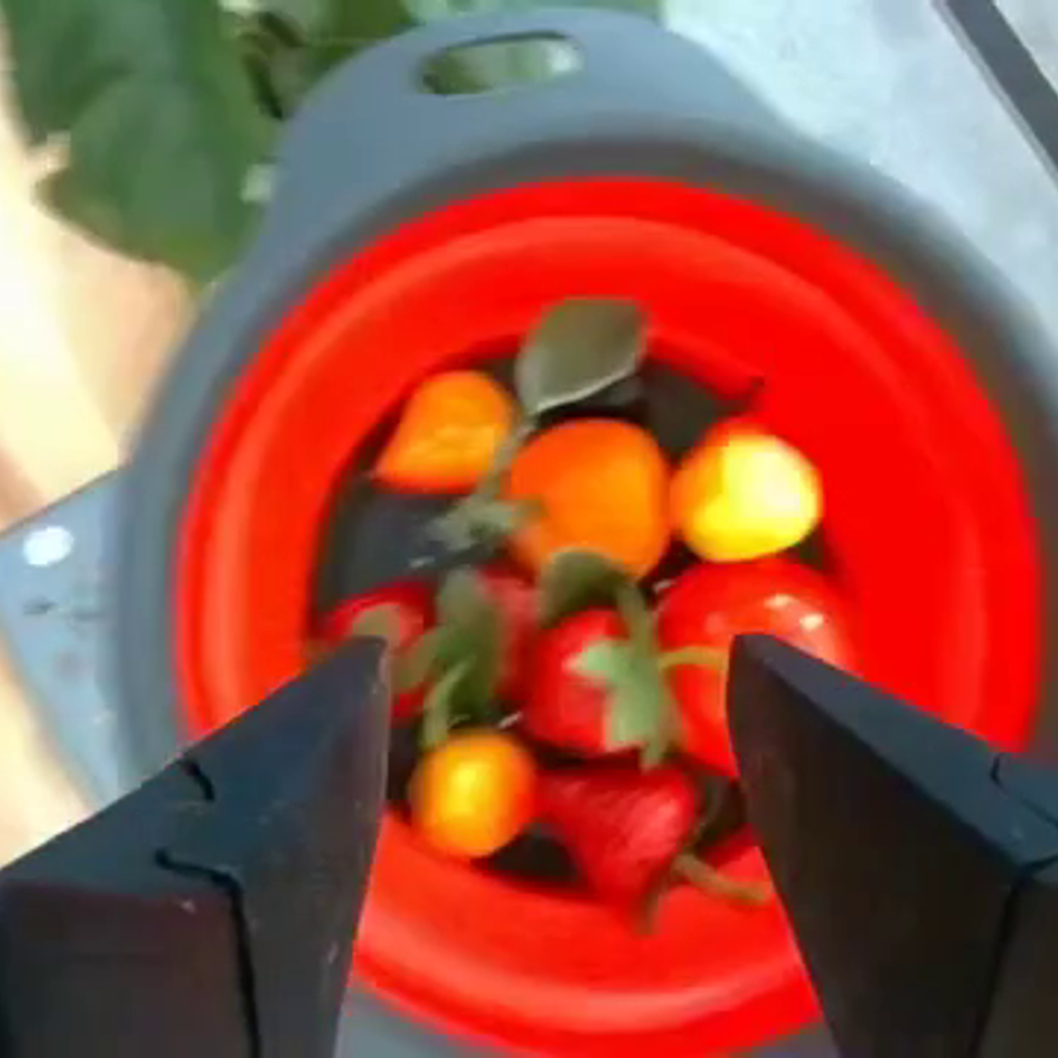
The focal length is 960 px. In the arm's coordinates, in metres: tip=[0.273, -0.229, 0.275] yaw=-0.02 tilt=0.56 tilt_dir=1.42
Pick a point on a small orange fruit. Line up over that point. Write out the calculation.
Small orange fruit: at (589, 474)
Spot straight below the gripper: (493, 701)
Error right in the picture ≈ 0.022 m
Error up in the picture ≈ 0.052 m
Picture right, in the arm's axes = (cos(yaw), sin(yaw)) = (cos(-0.02), sin(-0.02)) = (1.000, -0.020)
Picture up, in the arm's axes = (-sin(yaw), cos(yaw)) = (0.020, 1.000)
Move = error right × picture right + error up × picture up = 0.022 × (1.000, -0.020) + 0.052 × (0.020, 1.000) = (0.023, 0.052) m
Goal = tip + move = (0.273, -0.229) + (0.023, 0.052) = (0.296, -0.177) m
Length of the move = √(0.023² + 0.052²) = 0.057 m
Already lined up (within 0.02 m)? 0.057 ≥ 0.02, so no
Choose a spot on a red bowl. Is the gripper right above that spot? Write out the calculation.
Red bowl: at (515, 965)
Spot straight below the gripper: (493, 701)
Error right in the picture ≈ 0.003 m
Error up in the picture ≈ -0.054 m
Picture right, in the arm's axes = (cos(yaw), sin(yaw)) = (cos(-0.02), sin(-0.02)) = (1.000, -0.020)
Picture up, in the arm's axes = (-sin(yaw), cos(yaw)) = (0.020, 1.000)
Move = error right × picture right + error up × picture up = 0.003 × (1.000, -0.020) + (-0.054) × (0.020, 1.000) = (0.002, -0.054) m
Goal = tip + move = (0.273, -0.229) + (0.002, -0.054) = (0.275, -0.283) m
Length of the move = √(0.002² + (-0.054)²) = 0.054 m
Lined up (within 0.02 m)? 0.054 ≥ 0.02, so no
